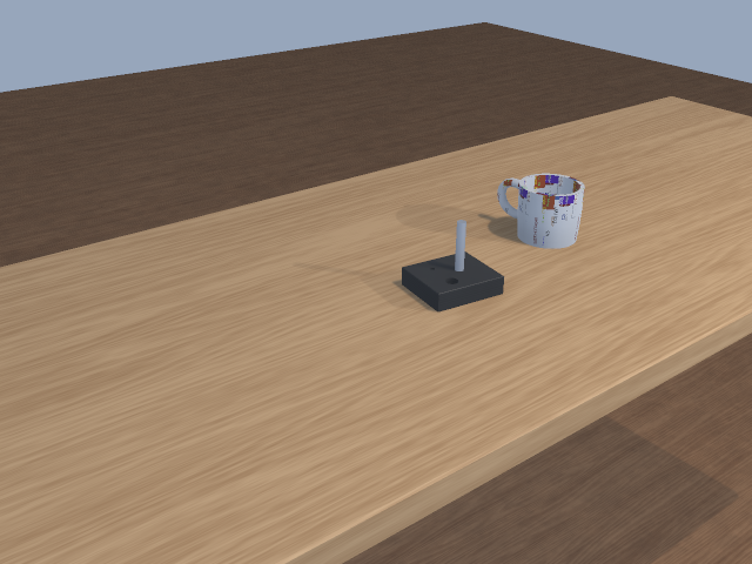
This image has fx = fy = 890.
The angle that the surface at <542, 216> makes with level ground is 88 deg.
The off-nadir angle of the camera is 63 deg.
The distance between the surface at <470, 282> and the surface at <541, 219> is 15 cm.
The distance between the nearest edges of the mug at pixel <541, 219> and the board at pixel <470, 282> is 9 cm.
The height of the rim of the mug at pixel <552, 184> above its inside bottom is 6 cm.
